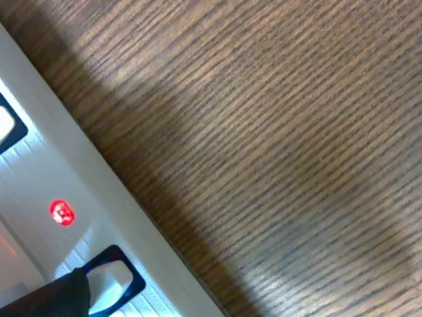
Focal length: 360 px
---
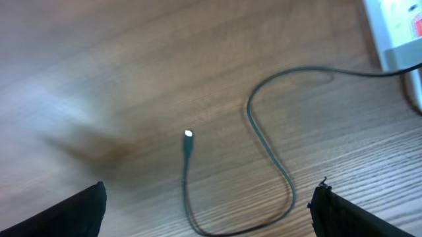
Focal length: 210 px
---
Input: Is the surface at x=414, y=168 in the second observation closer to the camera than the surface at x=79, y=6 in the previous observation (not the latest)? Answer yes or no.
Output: no
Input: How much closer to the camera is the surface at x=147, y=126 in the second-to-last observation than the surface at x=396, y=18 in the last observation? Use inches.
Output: 5.9 inches
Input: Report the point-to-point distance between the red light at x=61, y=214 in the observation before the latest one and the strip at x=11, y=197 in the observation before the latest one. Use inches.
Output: around 0.6 inches
